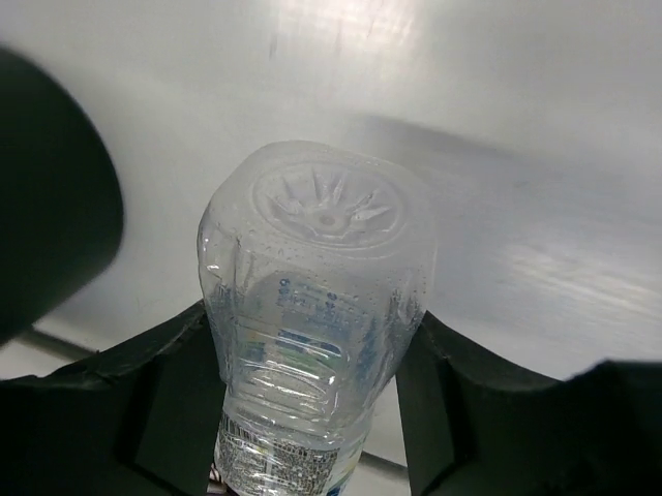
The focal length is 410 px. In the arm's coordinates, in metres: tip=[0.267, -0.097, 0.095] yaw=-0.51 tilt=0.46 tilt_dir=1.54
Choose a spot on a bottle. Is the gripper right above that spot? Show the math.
Bottle: at (338, 336)
Where the gripper would land: (314, 297)
Error right in the image ≈ 0.013 m
Error up in the image ≈ -0.001 m
Image right, in the arm's axes = (cos(yaw), sin(yaw)) = (cos(-0.51), sin(-0.51)) = (0.873, -0.488)
Image up, in the arm's axes = (-sin(yaw), cos(yaw)) = (0.488, 0.873)
Move = error right × image right + error up × image up = 0.013 × (0.873, -0.488) + (-0.001) × (0.488, 0.873) = (0.011, -0.007) m
New position = tip + move = (0.267, -0.097) + (0.011, -0.007) = (0.278, -0.104) m
Distance to move = √(0.011² + (-0.007)²) = 0.013 m
Lined up (within 0.02 m)? 0.013 < 0.02, so yes
